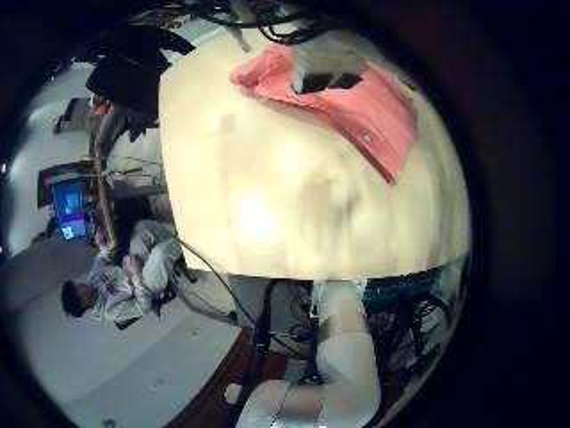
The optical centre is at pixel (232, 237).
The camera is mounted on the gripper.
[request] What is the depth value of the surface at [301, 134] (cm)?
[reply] Roughly 17.6cm.
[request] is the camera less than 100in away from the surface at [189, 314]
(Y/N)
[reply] Y.
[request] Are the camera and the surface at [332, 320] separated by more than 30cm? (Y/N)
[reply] N.
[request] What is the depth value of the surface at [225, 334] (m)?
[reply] Roughly 1.398m.
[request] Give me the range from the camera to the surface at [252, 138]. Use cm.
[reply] Roughly 21.8cm.
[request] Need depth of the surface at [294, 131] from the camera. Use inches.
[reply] Roughly 7.1in.
